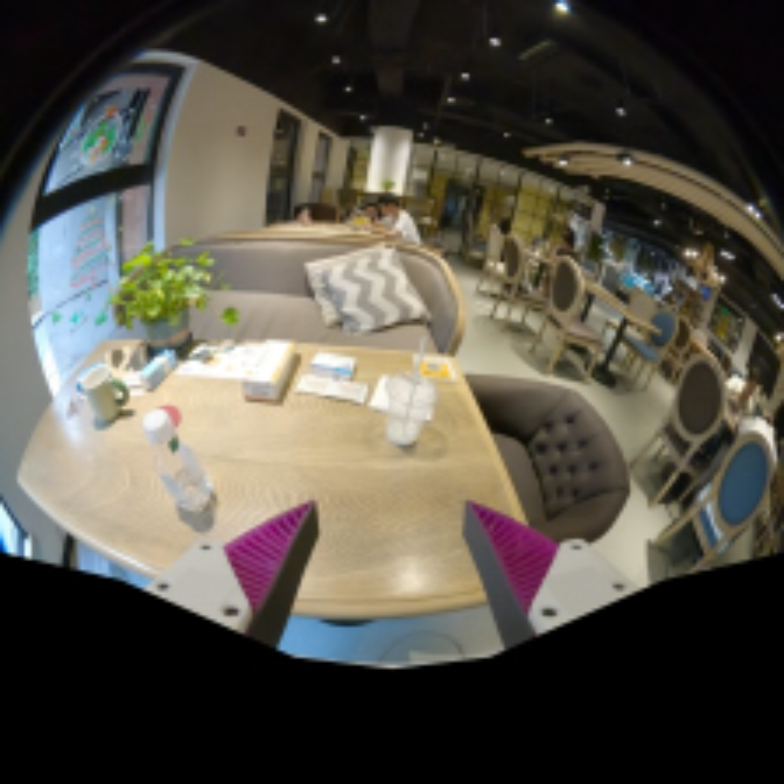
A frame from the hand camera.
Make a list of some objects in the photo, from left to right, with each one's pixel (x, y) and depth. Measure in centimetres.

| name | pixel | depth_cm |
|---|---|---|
| clear plastic bottle | [176, 463] | 30.5 |
| gray sofa | [264, 271] | 145.5 |
| chevron patterned pillow | [316, 267] | 141.9 |
| dark tufted armchair | [320, 211] | 341.4 |
| chevron patterned pillow | [376, 292] | 133.2 |
| clear plastic cup | [411, 397] | 48.8 |
| dark tufted armchair | [565, 463] | 79.7 |
| green potted plant | [596, 250] | 478.3 |

